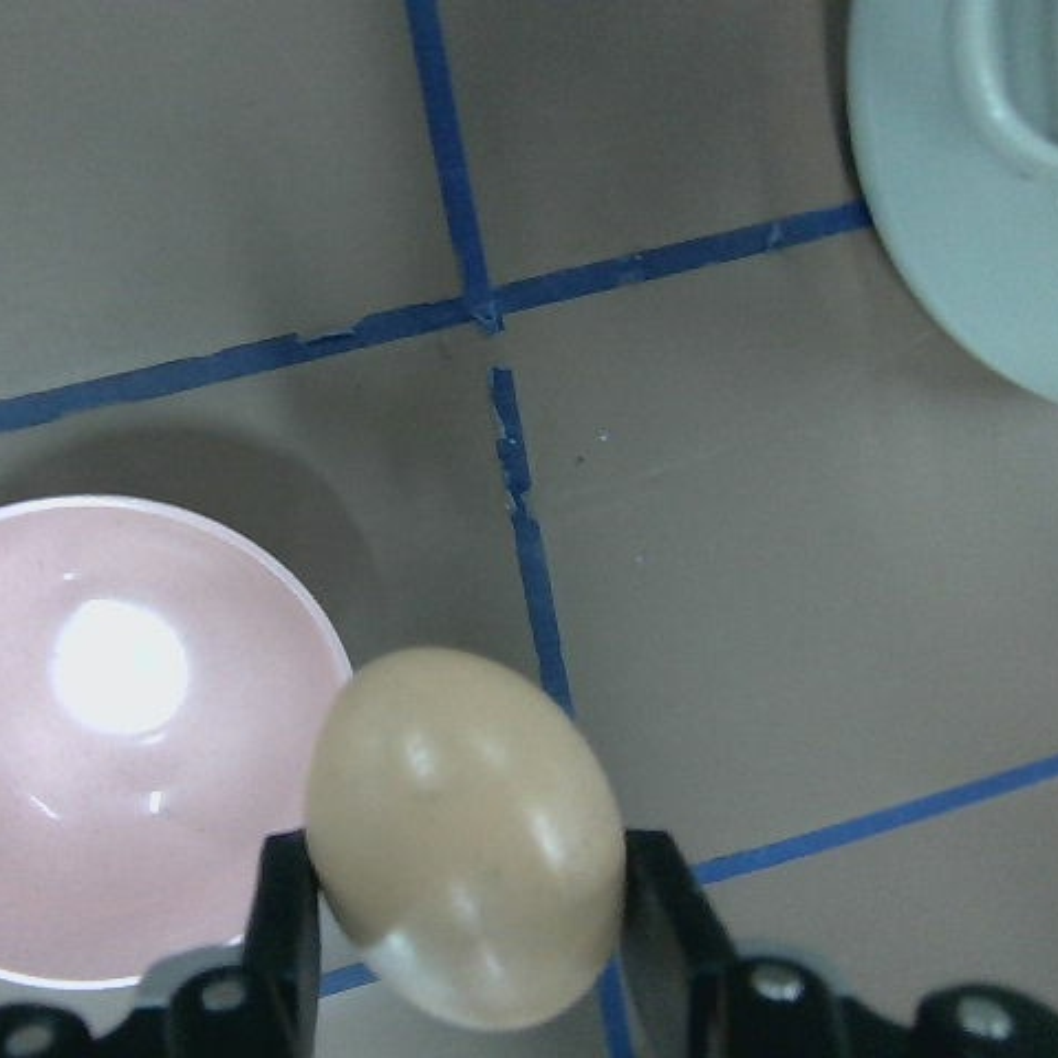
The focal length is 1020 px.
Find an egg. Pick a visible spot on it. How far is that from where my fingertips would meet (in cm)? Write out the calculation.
Where the fingertips would meet: pixel (466, 899), depth ≈ 16.0 cm
Egg: pixel (466, 849), depth ≈ 14.7 cm
Forward = object depth − fingertip depth = 14.7 − 16.0 = -1.3 cm
Right of the fingertips ≈ -0.1 cm
Down from the fingertips ≈ -1.2 cm
Straight-line distance = √(forward² + right² + down²) = √((-1.3)² + (-0.1)² + (-1.2)²) = 1.8 cm
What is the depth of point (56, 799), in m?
0.338
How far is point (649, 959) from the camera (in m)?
0.141
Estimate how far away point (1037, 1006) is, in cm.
10.4
